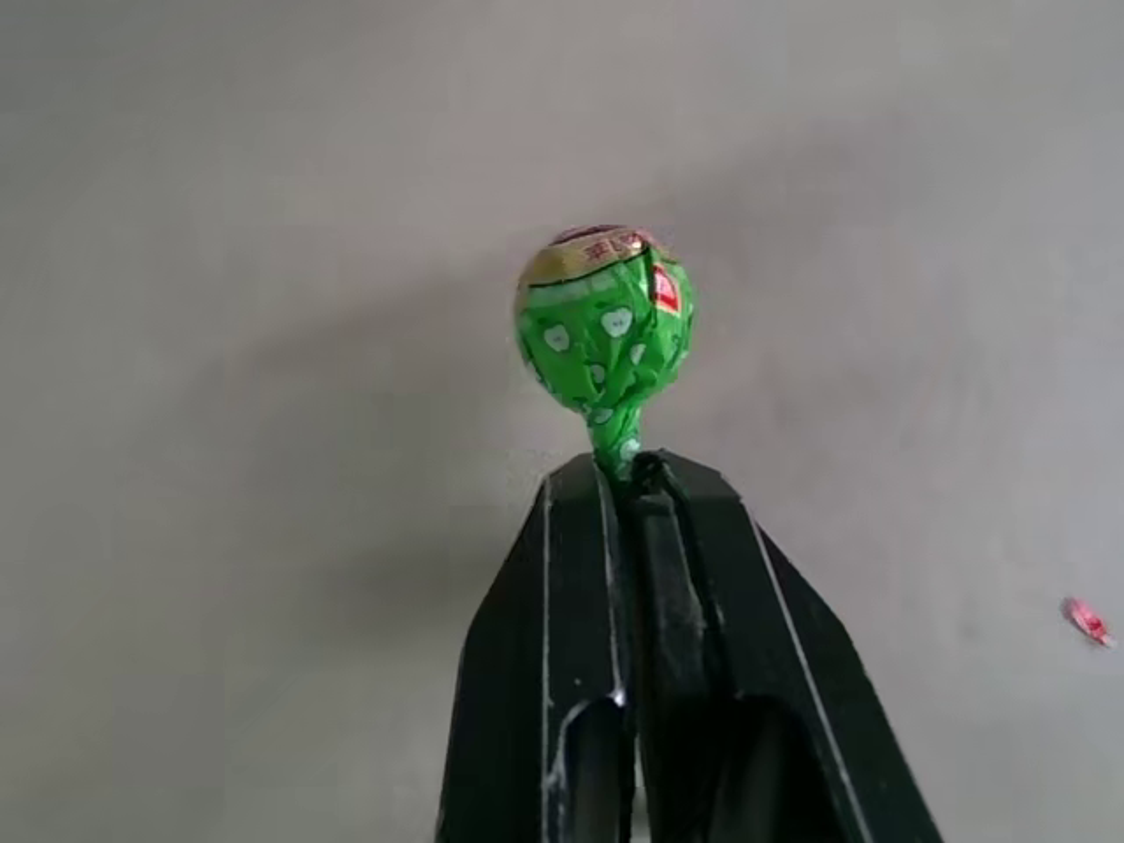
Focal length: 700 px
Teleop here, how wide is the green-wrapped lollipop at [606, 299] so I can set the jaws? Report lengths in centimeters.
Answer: 2.3 centimeters
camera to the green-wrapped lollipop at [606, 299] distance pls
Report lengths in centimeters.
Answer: 8.6 centimeters
